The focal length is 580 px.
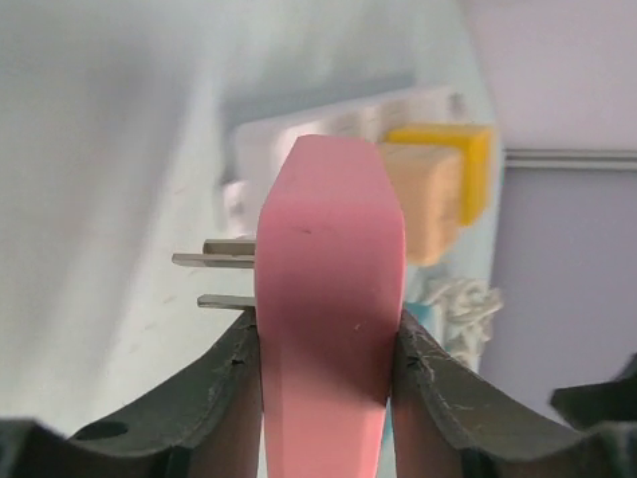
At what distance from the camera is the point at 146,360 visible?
241mm

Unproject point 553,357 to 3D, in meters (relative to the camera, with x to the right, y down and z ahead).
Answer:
(0.377, 0.191, 0.909)

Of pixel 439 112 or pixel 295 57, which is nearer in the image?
pixel 295 57

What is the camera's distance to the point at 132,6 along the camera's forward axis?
221 millimetres

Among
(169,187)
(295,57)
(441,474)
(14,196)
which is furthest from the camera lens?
(295,57)

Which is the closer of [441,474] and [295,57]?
[441,474]

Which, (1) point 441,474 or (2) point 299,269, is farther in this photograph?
(2) point 299,269

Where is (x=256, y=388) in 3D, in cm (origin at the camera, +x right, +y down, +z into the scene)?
(-1.3, 3.1, 11.9)

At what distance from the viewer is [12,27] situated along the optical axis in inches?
7.07

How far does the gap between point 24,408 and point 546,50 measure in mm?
699

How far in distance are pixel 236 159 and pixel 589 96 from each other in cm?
66.7

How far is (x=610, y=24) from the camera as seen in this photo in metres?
0.634

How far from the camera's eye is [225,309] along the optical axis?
288mm

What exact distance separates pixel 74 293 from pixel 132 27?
102 mm

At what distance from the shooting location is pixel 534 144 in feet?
3.151

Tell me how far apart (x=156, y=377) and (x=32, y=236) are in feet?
0.282

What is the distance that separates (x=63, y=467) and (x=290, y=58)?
1.017 feet

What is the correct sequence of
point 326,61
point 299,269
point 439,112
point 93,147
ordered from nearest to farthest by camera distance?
point 299,269, point 93,147, point 326,61, point 439,112

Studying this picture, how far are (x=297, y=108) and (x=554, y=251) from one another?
0.746 metres

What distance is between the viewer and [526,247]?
3.200 ft

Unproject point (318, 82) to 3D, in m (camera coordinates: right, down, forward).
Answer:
(0.000, -0.097, 0.362)

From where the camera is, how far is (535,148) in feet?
3.198

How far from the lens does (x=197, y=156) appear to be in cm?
26.2
